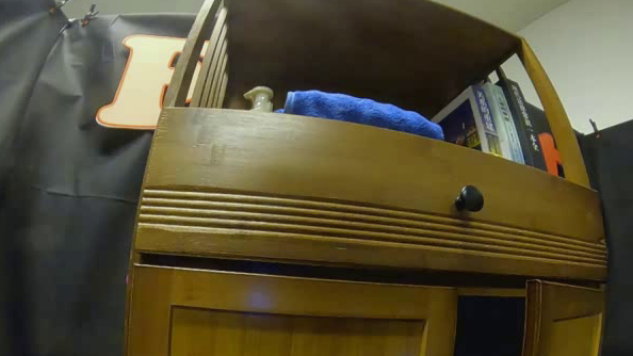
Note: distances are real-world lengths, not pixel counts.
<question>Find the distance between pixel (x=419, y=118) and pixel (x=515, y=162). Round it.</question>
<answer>around 12 centimetres</answer>
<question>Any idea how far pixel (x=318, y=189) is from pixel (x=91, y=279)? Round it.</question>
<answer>around 46 centimetres</answer>
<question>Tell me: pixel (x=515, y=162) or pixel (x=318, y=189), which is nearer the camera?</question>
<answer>pixel (x=318, y=189)</answer>
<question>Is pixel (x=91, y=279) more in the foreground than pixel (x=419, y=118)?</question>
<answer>no</answer>
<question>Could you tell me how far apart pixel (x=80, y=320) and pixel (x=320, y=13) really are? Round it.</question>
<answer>around 76 centimetres</answer>
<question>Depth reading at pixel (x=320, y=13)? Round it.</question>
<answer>around 58 centimetres</answer>
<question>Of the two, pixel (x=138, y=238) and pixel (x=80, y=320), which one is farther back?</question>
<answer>pixel (x=80, y=320)</answer>
